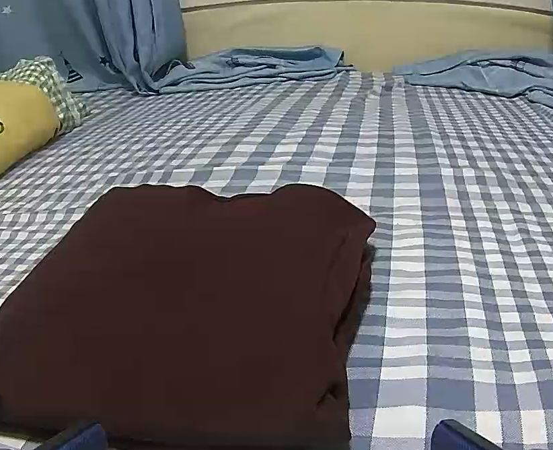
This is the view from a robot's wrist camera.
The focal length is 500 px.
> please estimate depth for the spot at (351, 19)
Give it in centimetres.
It's about 138.4 centimetres away.
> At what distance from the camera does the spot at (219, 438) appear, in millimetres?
The depth is 247 millimetres.
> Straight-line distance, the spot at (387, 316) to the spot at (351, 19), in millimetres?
The distance is about 1225 millimetres.
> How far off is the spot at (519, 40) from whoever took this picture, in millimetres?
The camera is 1284 millimetres from the spot at (519, 40).
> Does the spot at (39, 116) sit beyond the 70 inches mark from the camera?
No
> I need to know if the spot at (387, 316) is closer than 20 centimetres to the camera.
No
